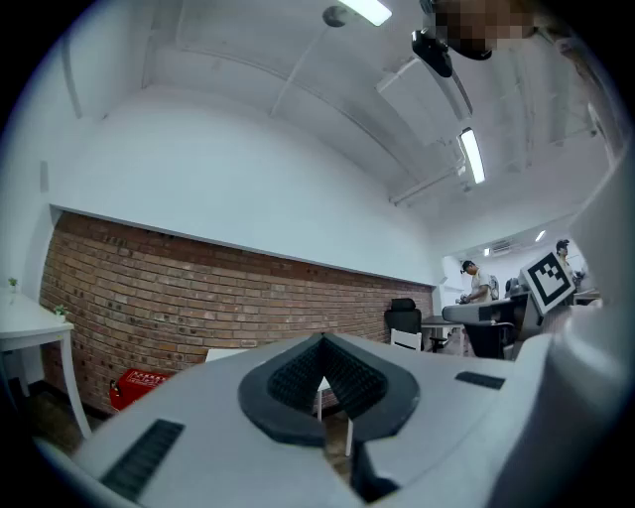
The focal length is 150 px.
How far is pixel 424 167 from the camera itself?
208.0cm

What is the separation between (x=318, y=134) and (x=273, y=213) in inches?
57.18

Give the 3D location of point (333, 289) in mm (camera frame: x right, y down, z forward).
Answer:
(144, 317, 1379)

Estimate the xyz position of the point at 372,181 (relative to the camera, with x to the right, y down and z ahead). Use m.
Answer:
(0.868, -1.201, 2.183)

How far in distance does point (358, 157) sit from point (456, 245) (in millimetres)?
2835

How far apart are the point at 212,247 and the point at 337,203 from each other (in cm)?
122.1

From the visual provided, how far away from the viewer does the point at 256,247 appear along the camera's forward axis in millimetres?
945

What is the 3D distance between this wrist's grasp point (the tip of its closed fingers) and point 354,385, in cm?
4.8

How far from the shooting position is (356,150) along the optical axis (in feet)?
6.150

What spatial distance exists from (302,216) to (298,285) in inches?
22.31

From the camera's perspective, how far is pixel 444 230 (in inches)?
114.18

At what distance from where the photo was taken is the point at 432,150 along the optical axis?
5.703 feet

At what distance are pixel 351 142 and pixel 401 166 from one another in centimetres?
92.6

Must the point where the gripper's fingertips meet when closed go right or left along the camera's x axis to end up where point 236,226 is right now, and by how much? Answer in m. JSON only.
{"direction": "left", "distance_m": 0.543}

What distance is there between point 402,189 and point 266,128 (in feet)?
8.301

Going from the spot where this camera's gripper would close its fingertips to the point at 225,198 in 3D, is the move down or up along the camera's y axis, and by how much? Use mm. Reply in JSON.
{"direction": "up", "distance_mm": 442}

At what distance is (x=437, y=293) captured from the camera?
2771 millimetres

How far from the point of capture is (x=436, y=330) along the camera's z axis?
2.608 metres

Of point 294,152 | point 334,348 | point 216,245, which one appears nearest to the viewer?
point 334,348

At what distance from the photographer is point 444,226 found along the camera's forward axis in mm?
2909

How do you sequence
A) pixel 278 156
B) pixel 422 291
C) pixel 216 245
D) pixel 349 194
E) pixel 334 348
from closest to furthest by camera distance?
pixel 334 348, pixel 216 245, pixel 278 156, pixel 349 194, pixel 422 291

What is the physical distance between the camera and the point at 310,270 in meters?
1.291

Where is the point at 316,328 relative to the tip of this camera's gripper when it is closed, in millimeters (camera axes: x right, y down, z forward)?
(-29, 558, 1060)

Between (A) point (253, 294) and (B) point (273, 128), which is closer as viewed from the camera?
(A) point (253, 294)

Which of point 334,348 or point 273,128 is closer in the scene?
point 334,348

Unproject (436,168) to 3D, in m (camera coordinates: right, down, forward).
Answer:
(2.101, -1.568, 2.040)

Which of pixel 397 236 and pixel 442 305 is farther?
pixel 442 305
